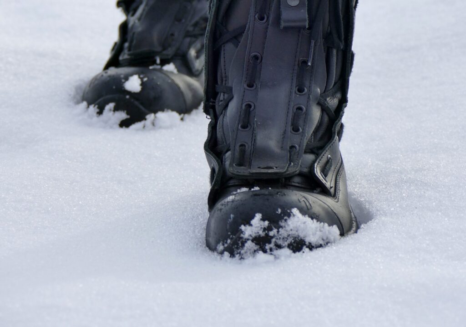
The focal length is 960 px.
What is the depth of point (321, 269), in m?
0.701
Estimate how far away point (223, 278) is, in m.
0.700
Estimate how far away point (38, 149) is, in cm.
104.1
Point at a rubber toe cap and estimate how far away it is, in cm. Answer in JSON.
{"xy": [269, 212], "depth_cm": 73.7}
